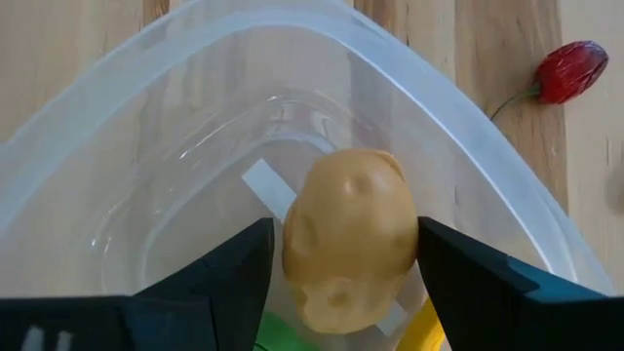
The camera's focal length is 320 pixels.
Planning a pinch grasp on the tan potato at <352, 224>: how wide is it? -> About 4.1 centimetres, judging by the image.
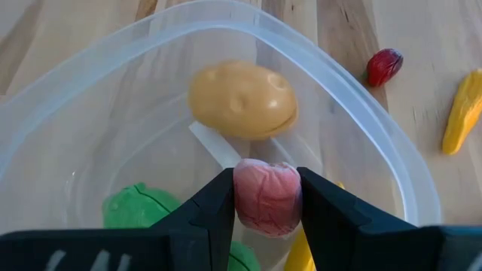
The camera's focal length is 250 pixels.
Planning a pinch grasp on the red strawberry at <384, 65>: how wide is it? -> About 1.7 centimetres, judging by the image.
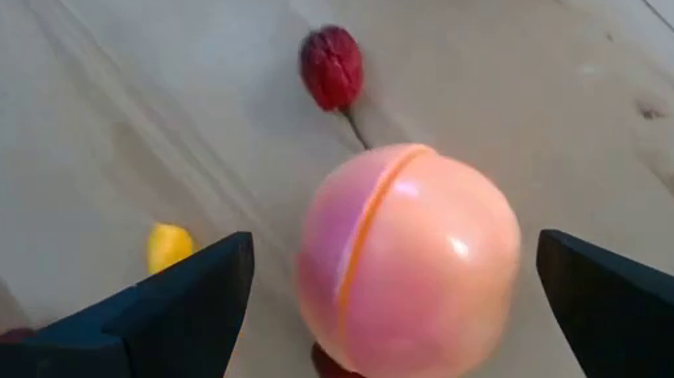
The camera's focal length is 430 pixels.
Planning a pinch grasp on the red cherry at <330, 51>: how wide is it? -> About 1.6 centimetres, judging by the image.
